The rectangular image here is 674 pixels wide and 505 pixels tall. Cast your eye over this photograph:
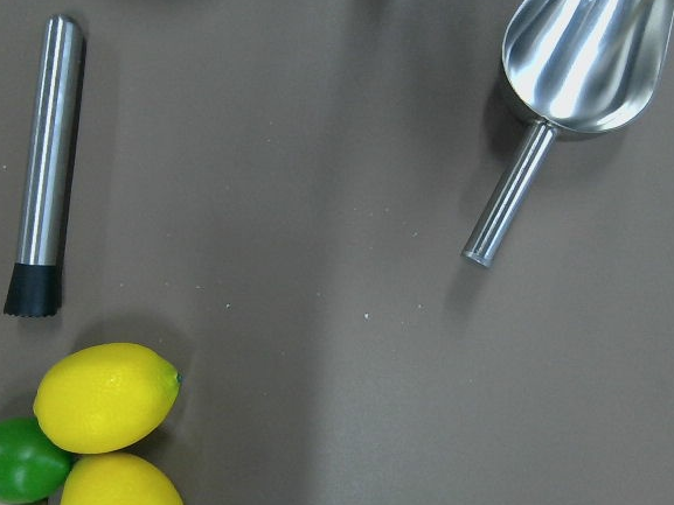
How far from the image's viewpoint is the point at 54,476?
352mm

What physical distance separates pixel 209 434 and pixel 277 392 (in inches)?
2.23

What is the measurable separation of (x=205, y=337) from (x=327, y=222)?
118 mm

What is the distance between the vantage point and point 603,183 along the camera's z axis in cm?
36.2

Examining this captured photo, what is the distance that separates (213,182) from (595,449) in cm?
32.0

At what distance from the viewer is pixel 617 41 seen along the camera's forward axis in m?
0.341

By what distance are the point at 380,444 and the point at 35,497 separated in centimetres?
22.6

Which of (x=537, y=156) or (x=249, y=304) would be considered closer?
(x=537, y=156)

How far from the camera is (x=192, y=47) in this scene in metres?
0.380

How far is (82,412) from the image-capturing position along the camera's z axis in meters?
0.327

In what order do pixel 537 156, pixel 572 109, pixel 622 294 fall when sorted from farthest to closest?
pixel 622 294 > pixel 572 109 > pixel 537 156

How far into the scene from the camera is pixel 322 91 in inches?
14.72

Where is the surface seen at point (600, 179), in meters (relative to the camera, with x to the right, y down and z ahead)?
(0.179, -0.050, 0.362)

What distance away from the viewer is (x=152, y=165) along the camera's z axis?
38.3cm

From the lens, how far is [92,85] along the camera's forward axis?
0.385 metres

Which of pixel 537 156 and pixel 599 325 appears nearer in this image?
pixel 537 156

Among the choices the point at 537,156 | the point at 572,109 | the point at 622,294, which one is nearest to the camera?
the point at 537,156

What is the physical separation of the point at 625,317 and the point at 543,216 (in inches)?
3.46

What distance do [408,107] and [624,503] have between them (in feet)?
1.008

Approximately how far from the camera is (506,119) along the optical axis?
0.366 meters

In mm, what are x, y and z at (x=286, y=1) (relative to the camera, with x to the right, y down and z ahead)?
(-35, -175, 375)

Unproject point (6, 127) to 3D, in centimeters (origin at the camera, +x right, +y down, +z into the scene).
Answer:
(-23.7, -9.0, 38.9)

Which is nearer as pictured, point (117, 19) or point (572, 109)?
point (572, 109)
